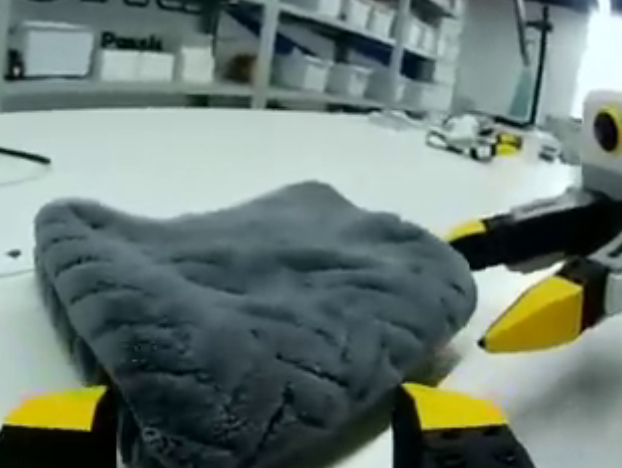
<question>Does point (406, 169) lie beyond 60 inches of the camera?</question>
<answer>no</answer>
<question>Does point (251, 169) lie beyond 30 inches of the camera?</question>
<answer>no</answer>
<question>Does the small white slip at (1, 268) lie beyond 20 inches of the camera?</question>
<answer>no</answer>
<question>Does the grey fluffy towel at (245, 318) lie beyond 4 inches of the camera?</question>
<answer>yes</answer>
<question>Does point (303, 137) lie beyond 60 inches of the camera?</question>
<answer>no</answer>
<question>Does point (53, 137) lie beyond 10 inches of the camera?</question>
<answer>yes</answer>
